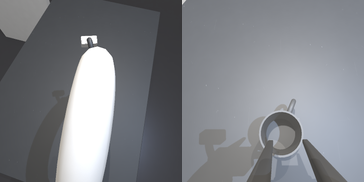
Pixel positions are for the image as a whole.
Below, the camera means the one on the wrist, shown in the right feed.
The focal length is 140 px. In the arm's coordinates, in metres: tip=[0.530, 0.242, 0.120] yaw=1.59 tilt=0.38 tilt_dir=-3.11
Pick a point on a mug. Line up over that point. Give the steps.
Mug: pixel (282, 132)
Spot straight below the gripper: (283, 138)
Gap right in the image: about -0.002 m
Gap up in the image: about 0.014 m
Image right, in the arm's axes = (cos(yaw), sin(yaw)) = (cos(1.59), sin(1.59)) = (-0.019, 1.000)
Image up, in the arm's axes = (-sin(yaw), cos(yaw)) = (-1.000, -0.019)
Move = gap right * image right + gap up * image up = -0.002 * (-0.019, 1.000) + 0.014 * (-1.000, -0.019) = (-0.014, -0.002) m
Goal = tip + move = (0.530, 0.242) + (-0.014, -0.002) = (0.516, 0.240) m
Distance to move = sqrt((-0.014)^2 + (-0.002)^2) = 0.014 m
Lined up before moving (within 0.02 m)? 0.014 < 0.02, so yes
